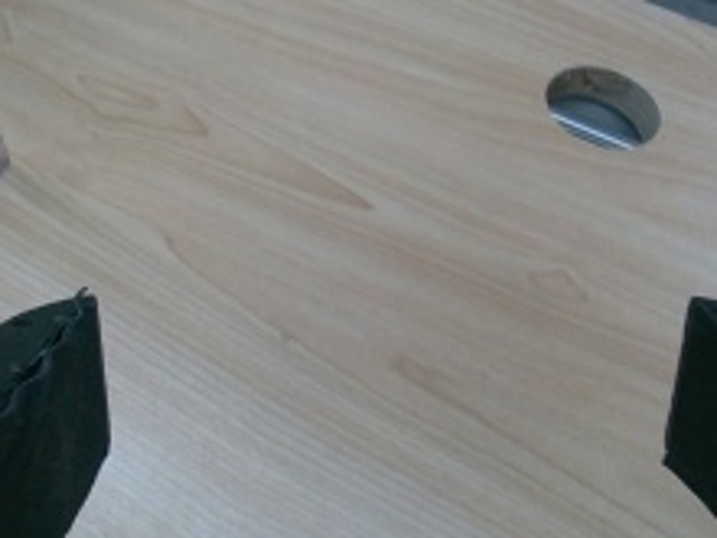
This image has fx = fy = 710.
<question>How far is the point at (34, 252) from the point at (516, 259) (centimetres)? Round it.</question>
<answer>17 cm</answer>
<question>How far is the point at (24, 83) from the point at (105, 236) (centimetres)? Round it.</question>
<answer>9 cm</answer>
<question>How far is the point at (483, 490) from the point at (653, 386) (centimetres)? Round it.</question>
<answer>7 cm</answer>
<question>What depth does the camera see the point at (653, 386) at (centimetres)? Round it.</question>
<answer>24 cm</answer>
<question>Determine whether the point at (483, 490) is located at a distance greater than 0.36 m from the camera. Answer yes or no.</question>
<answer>no</answer>
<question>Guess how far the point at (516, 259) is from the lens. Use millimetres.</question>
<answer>262 mm</answer>
